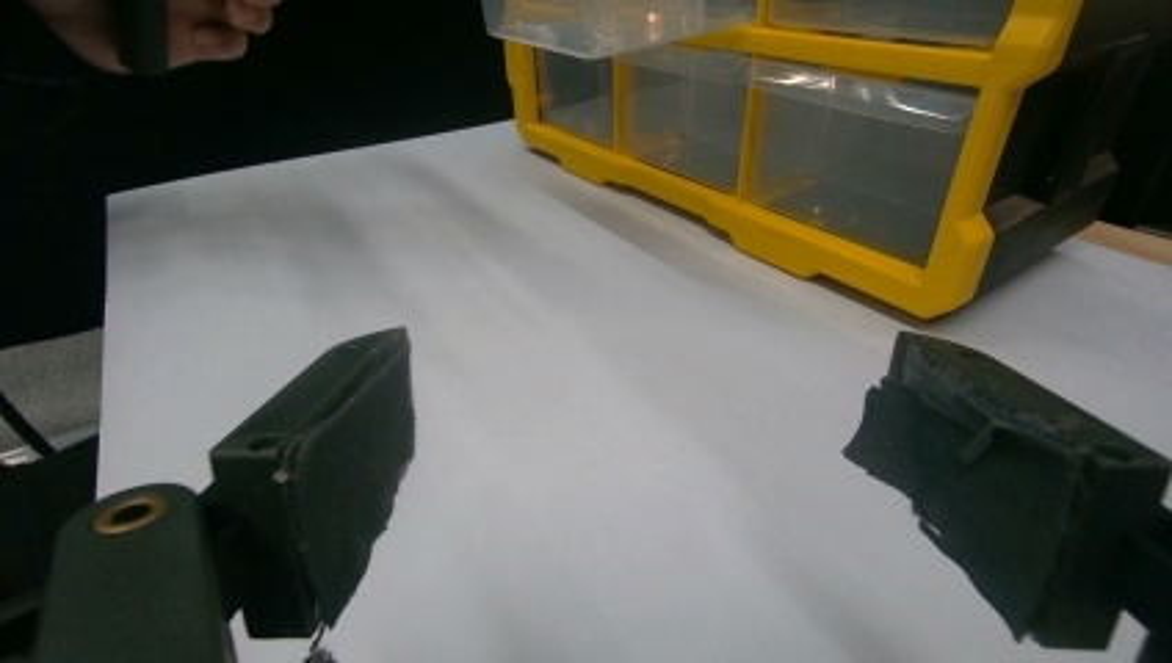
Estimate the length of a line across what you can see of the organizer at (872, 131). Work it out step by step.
Physical size ~ 34.9 cm
Edge pixels: (556, 158), (1109, 158)
Size in the image = 1109 - 556 = 553 px
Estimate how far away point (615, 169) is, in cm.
43.8
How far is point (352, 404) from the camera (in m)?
0.079
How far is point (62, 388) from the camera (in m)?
1.219
